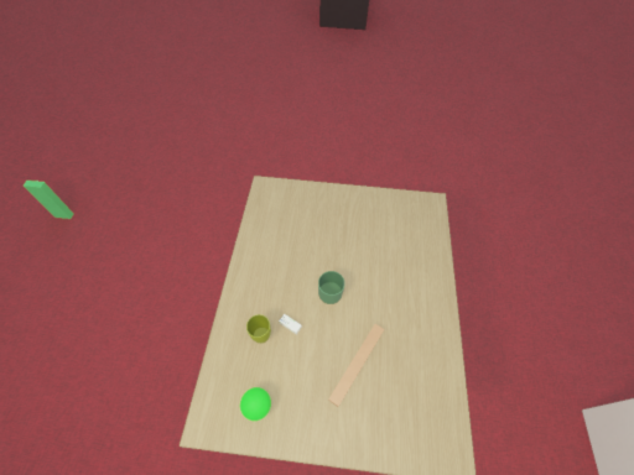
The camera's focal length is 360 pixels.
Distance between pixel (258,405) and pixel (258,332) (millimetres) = 186
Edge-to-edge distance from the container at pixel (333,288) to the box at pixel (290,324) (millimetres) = 87
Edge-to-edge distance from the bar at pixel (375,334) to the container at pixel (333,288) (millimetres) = 107
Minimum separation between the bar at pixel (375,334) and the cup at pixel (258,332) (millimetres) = 192
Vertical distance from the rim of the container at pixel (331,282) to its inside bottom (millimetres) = 59
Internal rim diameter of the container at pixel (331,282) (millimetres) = 64
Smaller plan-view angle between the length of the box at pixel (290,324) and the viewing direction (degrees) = 58
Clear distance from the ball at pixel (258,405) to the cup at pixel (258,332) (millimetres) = 100
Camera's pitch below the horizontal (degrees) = 57
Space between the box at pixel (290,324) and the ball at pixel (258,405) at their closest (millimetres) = 149
